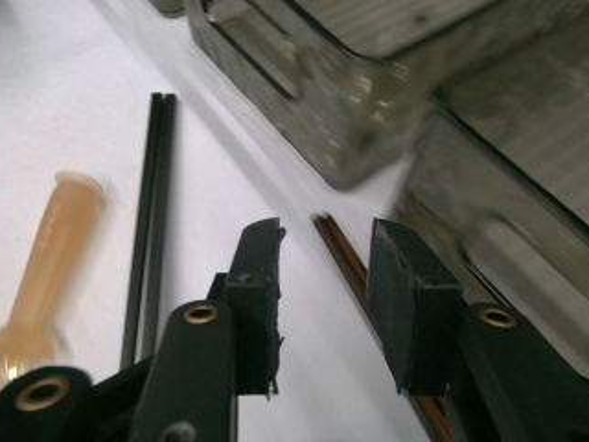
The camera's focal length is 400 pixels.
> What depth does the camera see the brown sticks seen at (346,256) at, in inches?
6.9 in.
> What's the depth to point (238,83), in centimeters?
22.0 cm.
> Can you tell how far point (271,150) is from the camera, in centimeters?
20.4 cm.
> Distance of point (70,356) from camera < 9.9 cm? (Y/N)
N.
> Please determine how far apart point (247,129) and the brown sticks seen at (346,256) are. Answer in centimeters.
8.7 cm.
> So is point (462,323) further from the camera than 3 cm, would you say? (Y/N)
Y.
